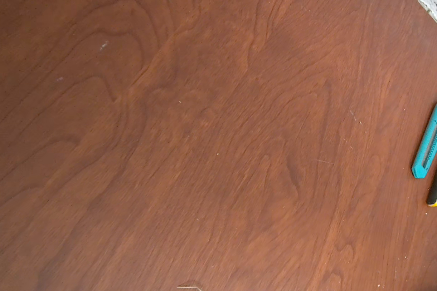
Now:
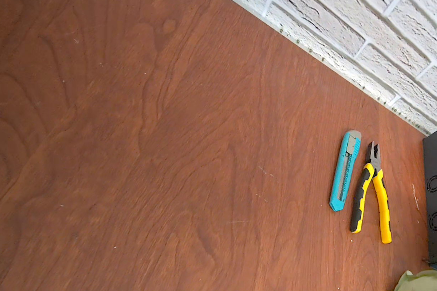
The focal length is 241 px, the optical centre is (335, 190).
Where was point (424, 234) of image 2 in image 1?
out of view
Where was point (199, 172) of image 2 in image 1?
[296, 102]
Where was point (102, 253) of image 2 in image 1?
[207, 156]
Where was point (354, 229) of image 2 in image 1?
[432, 202]
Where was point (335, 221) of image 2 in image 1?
[414, 189]
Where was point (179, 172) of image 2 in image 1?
[278, 96]
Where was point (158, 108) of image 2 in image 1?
[268, 26]
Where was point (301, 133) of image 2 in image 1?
[395, 86]
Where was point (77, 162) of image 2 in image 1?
[196, 63]
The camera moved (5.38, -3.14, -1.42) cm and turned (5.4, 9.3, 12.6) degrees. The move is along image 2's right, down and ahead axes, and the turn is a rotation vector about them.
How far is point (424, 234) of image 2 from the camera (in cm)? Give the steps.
Same point in image 1: out of view, so can't triangulate
Depth by eye: about 46.6 cm
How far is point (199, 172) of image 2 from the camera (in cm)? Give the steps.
Same point in image 1: (296, 102)
Lens distortion: small, but non-square pixels can throw off triangulation
Depth by eye: about 27.8 cm
